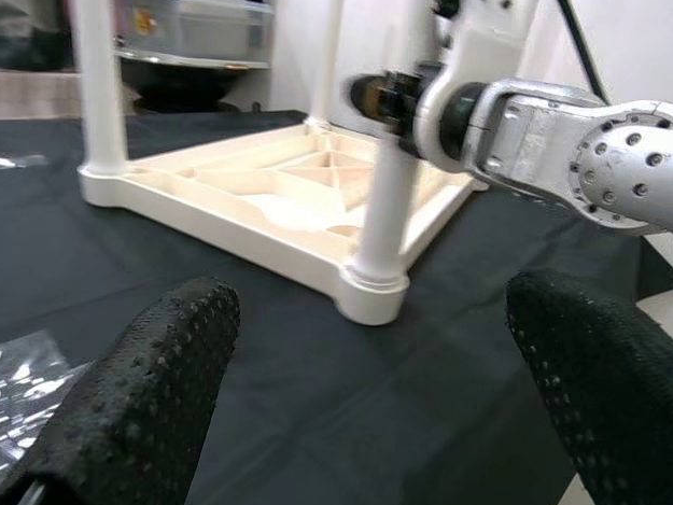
Question: ok so the surface at column 538, row 311 and the surface at column 158, row 201, which one is further away from the camera in this shot
Use a full sentence.
Answer: Between the surface at column 538, row 311 and the surface at column 158, row 201, the one lying at greater depth is the surface at column 158, row 201.

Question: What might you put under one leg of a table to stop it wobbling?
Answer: A folded piece of cardboard

Question: Who's farther from the camera here, the surface at column 591, row 206 or the surface at column 309, row 281? Use a full sentence.
Answer: In terms of distance to the camera, between the surface at column 591, row 206 and the surface at column 309, row 281 the larger belongs to the surface at column 309, row 281.

Question: How much farther from the viewer is the leg at pixel column 386, row 216 than the surface at column 634, row 417? Use a full sentence.
Answer: Taking the surface at column 634, row 417 as the reference, the leg at pixel column 386, row 216 is farther away by 25.4 cm.

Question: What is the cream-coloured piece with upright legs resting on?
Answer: It is resting on a black cloth.

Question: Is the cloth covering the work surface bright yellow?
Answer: No, the cloth is black.

Question: Under 17 cm from the camera, the surface at column 300, row 243?
Answer: no

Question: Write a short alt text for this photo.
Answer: A robot arm reaches toward an upside-down cream plastic piece with white legs, seen between two dark textured gripper fingers.

